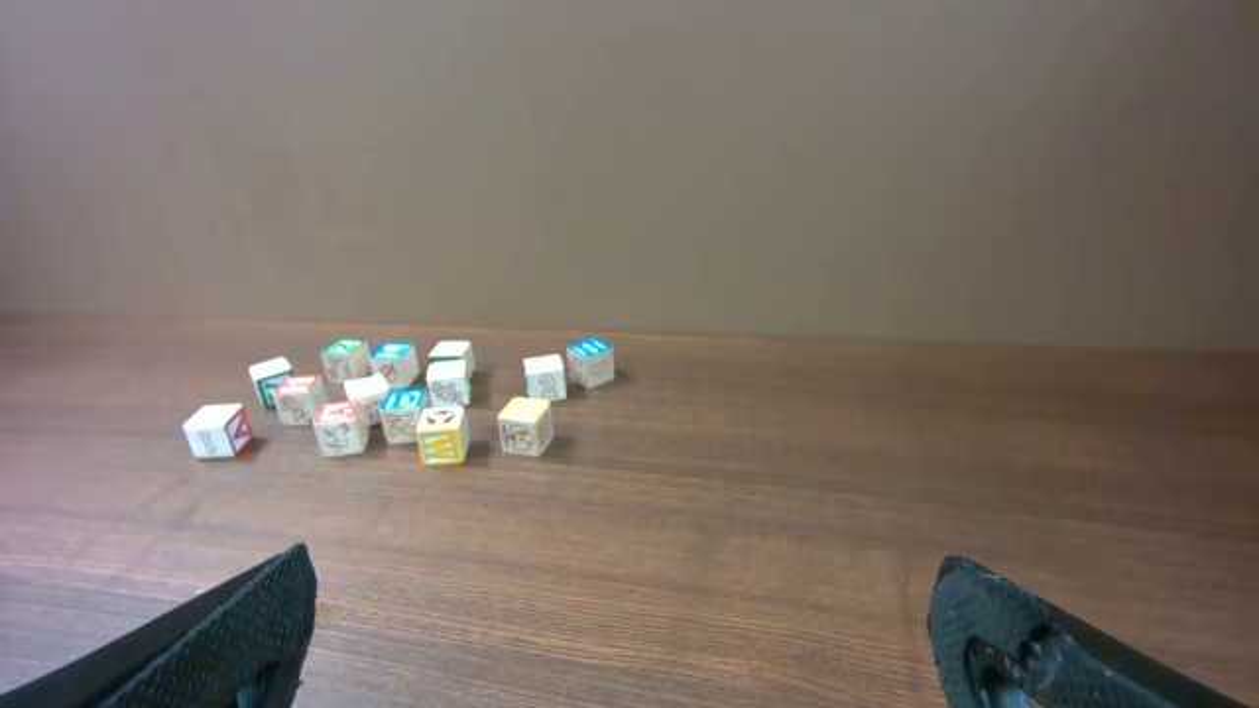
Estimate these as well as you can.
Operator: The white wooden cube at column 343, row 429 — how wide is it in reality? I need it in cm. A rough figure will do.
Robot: roughly 4 centimeters
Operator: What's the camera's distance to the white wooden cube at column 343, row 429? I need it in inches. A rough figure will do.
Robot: Around 18 inches.
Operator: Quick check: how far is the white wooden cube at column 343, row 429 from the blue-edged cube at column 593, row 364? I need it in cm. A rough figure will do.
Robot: It's about 20 centimeters.
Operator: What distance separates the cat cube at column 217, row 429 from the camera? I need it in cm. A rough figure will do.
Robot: I'd estimate 46 centimeters.
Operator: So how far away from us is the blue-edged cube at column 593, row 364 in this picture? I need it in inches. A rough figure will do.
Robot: About 21 inches from the camera.
